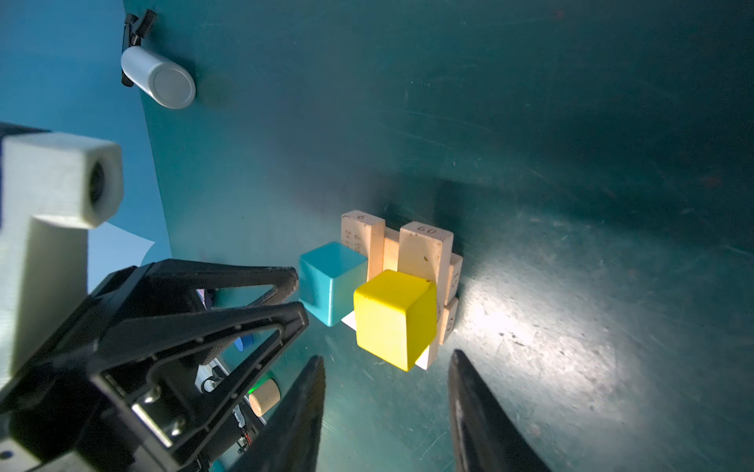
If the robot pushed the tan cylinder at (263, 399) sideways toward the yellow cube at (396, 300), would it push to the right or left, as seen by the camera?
Right
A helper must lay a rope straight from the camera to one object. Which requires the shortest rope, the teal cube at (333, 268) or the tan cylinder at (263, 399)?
The teal cube
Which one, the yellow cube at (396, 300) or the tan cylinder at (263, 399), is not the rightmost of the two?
The tan cylinder
